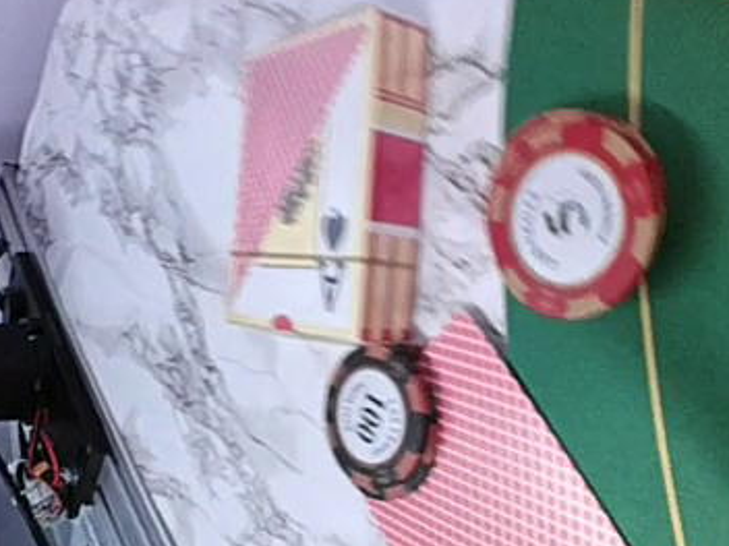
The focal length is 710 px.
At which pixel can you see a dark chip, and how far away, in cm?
(380, 422), 18.8 cm

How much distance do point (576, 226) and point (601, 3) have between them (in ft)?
0.19

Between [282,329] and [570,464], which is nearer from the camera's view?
[570,464]

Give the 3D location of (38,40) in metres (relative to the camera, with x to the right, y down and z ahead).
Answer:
(-0.250, -0.188, 0.501)

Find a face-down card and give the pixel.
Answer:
[514,522]

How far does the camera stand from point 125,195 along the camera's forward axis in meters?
0.35

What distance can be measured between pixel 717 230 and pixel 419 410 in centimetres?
8.5

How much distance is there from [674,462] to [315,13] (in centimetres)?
18.2

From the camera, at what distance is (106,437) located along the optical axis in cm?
35.1

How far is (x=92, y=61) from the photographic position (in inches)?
15.73

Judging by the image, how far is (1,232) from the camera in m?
0.54

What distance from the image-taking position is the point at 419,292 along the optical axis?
195mm

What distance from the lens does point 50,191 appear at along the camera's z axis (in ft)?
1.44

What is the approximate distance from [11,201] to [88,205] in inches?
7.20

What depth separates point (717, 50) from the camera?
5.23 inches

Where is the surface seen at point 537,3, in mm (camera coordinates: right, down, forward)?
(44, -67, 167)

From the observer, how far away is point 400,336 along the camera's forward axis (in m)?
0.19

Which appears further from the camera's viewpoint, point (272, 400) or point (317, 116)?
point (272, 400)
